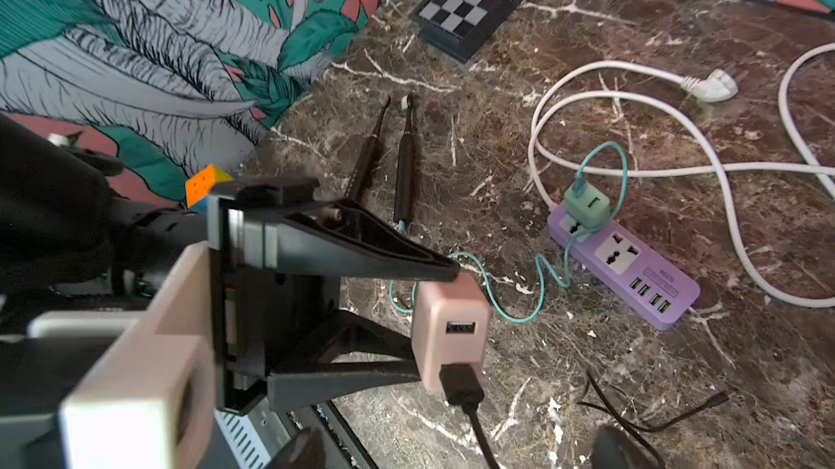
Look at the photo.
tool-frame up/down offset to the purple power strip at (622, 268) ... 11 centimeters down.
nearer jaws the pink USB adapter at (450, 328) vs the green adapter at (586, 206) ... The pink USB adapter.
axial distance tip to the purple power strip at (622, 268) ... 26 centimeters.
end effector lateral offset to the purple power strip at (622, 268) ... 17 centimeters right.
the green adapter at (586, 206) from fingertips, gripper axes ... 13 centimeters right, 5 centimeters down and 27 centimeters forward.
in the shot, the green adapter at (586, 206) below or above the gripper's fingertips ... Above.
